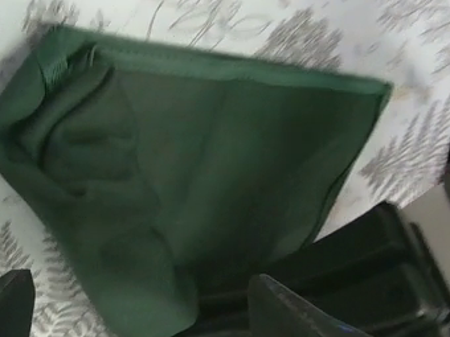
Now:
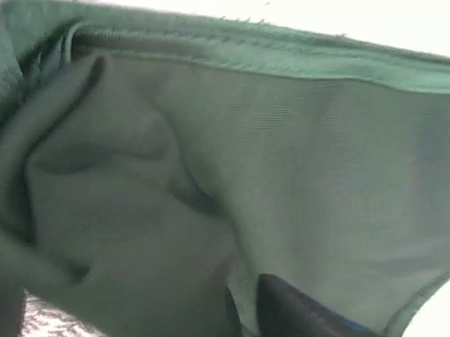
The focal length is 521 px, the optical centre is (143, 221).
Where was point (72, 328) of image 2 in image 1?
out of view
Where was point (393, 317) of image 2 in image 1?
hidden
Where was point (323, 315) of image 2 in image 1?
on the gripper
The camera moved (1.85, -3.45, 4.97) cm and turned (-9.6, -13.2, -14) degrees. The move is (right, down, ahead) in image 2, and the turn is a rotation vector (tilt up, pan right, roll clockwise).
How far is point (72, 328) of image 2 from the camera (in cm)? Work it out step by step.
Same point in image 1: out of view, so can't triangulate
Estimated depth ~ 18.6 cm
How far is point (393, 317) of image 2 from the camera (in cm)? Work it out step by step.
Same point in image 1: hidden, so can't triangulate
Estimated depth ~ 25.5 cm
